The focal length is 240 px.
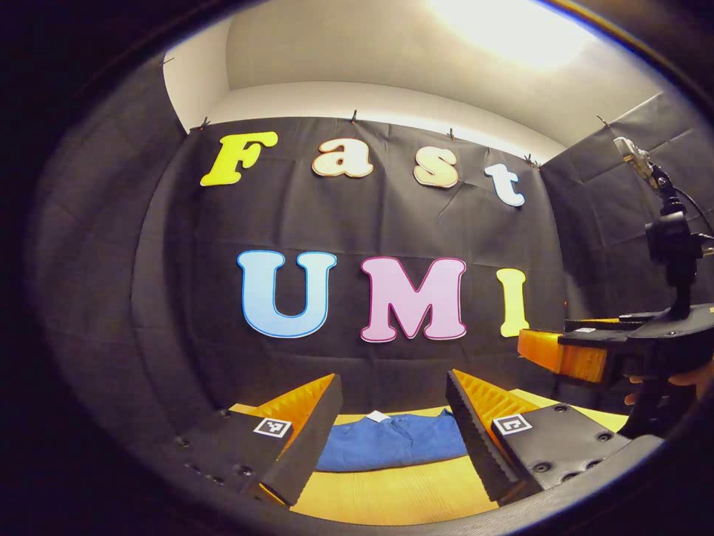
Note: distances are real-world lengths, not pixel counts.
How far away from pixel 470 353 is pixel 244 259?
82.2 cm

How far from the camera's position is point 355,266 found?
722 mm

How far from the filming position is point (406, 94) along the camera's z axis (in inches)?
37.36

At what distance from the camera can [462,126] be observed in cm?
97.8

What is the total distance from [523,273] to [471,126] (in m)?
0.964

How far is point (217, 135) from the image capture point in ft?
2.668

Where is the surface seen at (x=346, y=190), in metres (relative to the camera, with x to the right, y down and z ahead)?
(-0.042, -0.297, 0.764)

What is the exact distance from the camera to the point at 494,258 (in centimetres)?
73.7

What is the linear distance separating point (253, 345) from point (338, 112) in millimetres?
1121

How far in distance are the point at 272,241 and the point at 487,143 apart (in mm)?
1194

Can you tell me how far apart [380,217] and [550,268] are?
73.0 centimetres

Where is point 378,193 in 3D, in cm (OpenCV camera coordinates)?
(6.6, -28.4, 76.6)

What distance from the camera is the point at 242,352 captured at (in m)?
0.665

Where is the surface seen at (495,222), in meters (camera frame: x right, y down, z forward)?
(0.509, -0.196, 0.760)

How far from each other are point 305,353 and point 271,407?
2.098ft

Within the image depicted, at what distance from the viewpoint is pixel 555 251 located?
0.748 meters

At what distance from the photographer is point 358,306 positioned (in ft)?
2.305

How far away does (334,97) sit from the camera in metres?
0.897
